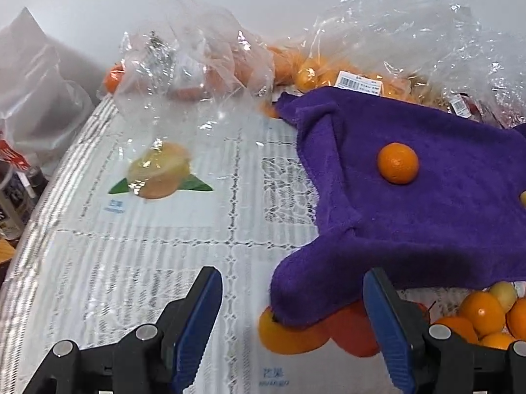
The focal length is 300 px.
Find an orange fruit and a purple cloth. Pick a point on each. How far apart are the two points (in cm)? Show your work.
Orange fruit: pixel (396, 160), depth: about 26.1 cm
Purple cloth: pixel (457, 227), depth: about 25.1 cm
Offset across the image: about 8.5 cm
Depth offset = 26.1 - 25.1 = 1.0 cm
Distance = sqrt(offset across the image^2 + depth offset^2) = sqrt(8.5^2 + 1.0^2) = 8.6 cm
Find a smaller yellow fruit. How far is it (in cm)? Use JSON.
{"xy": [506, 293], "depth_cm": 18.5}
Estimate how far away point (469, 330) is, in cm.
14.9
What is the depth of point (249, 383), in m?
0.15
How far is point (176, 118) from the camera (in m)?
0.28
